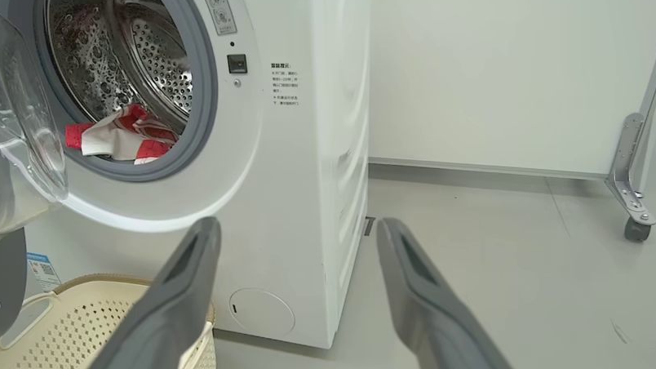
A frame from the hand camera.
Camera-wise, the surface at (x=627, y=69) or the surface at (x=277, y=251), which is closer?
the surface at (x=277, y=251)
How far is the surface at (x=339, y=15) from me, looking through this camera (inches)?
19.0 inches
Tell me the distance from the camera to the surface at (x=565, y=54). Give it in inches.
34.7 inches
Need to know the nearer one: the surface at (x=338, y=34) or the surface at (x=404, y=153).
the surface at (x=338, y=34)
